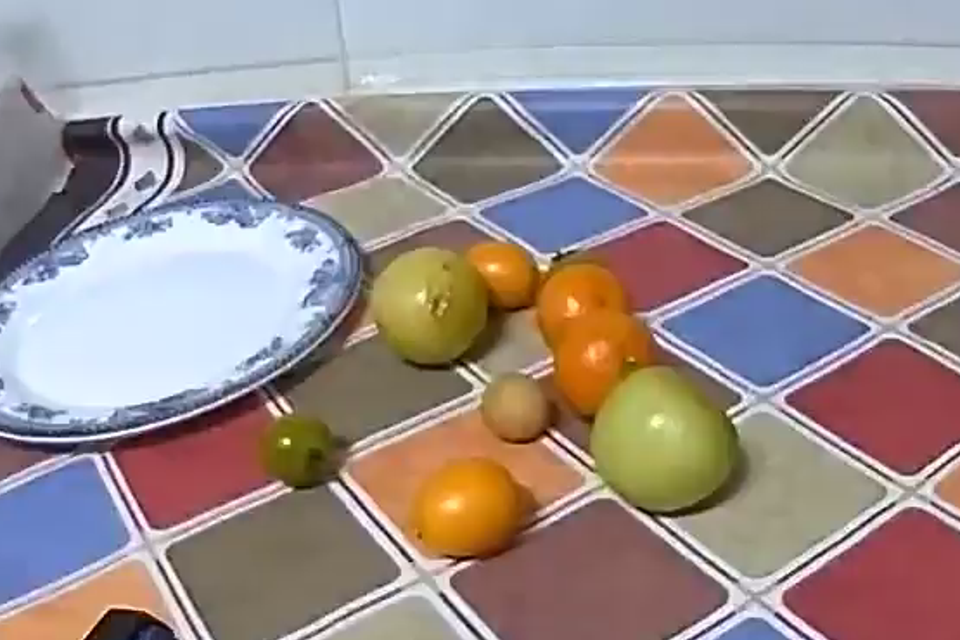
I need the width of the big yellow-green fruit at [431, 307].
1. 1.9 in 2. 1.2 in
1.
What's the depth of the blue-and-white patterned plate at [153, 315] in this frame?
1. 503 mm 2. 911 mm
1.
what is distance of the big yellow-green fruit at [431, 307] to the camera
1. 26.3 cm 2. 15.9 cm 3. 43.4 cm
3.
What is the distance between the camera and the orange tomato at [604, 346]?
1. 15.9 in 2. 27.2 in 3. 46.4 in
1.
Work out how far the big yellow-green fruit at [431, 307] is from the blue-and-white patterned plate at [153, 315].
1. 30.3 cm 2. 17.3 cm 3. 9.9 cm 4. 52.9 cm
2.
